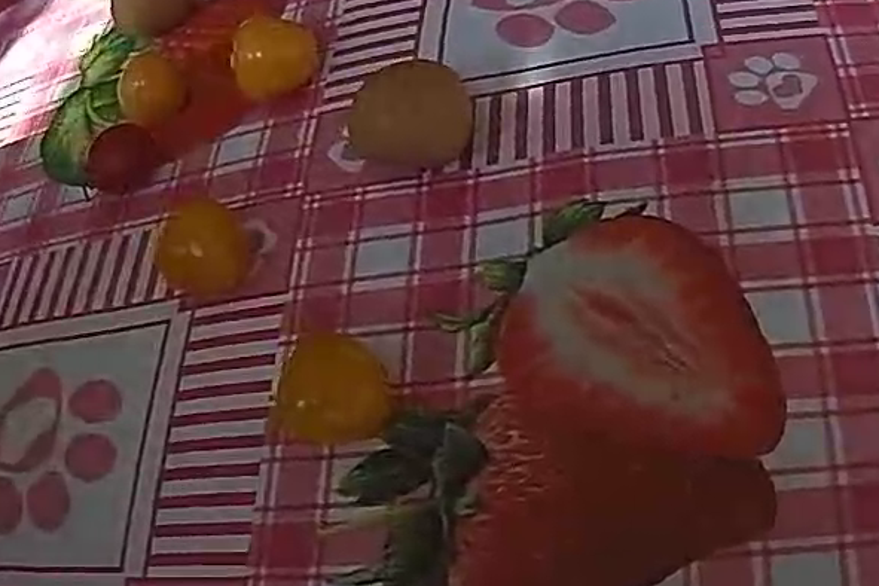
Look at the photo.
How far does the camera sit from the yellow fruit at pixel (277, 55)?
21.5 centimetres
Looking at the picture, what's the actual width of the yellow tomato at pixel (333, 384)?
2.1 centimetres
